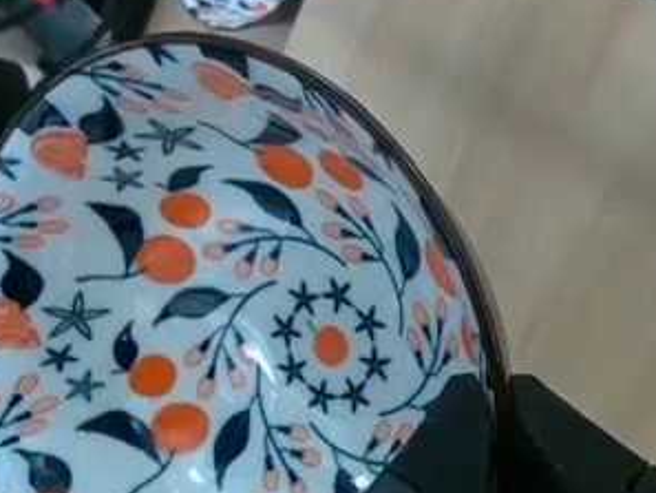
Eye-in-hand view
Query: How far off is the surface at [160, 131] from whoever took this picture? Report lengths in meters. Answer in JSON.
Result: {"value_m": 0.146}
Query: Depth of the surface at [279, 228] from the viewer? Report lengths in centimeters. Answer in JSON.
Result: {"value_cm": 14.6}
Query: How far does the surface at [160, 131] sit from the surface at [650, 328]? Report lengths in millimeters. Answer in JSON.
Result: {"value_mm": 158}
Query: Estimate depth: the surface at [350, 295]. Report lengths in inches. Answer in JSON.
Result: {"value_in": 5.6}
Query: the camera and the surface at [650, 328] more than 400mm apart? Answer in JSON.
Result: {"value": false}
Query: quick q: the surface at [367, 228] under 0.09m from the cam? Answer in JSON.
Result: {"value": false}
